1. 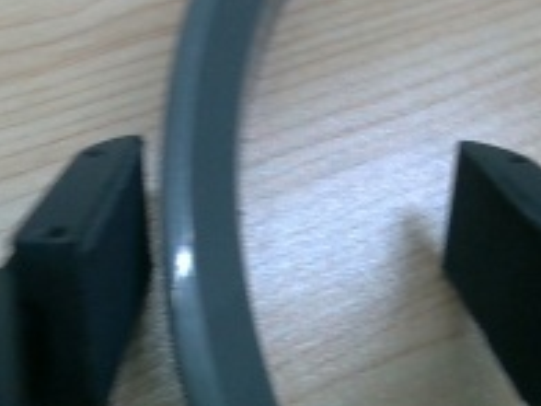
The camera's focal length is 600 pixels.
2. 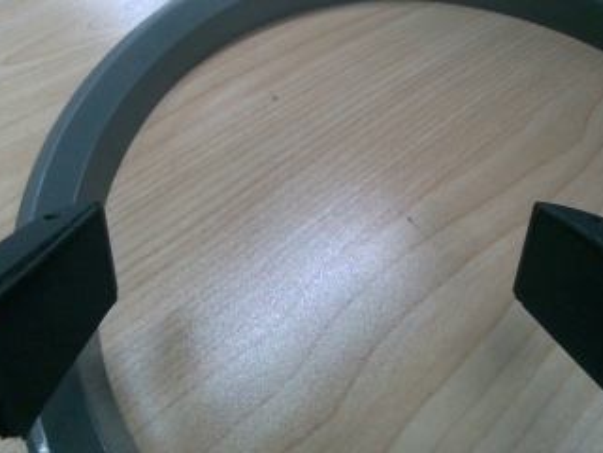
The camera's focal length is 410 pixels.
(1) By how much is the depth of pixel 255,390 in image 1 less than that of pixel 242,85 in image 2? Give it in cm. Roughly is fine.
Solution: 8
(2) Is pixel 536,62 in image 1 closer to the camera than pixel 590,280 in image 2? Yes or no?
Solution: no
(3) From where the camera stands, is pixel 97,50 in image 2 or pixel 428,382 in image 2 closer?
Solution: pixel 428,382 in image 2
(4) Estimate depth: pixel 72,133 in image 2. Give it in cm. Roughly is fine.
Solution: 13
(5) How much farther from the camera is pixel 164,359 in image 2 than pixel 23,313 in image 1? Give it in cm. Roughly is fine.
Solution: 5
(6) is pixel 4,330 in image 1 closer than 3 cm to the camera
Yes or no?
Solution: no
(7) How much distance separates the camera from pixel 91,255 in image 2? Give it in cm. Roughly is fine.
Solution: 8
